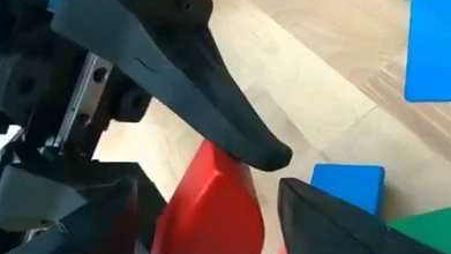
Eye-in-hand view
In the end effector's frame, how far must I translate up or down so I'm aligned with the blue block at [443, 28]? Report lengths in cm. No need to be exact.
Up: 4 cm

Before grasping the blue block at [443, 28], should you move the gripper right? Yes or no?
Yes

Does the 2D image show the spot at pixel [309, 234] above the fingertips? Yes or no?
No

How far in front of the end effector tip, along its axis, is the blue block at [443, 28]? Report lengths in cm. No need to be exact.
Approximately 12 cm

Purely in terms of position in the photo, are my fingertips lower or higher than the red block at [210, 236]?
Higher

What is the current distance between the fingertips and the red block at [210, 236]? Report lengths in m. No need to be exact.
Approximately 0.02 m

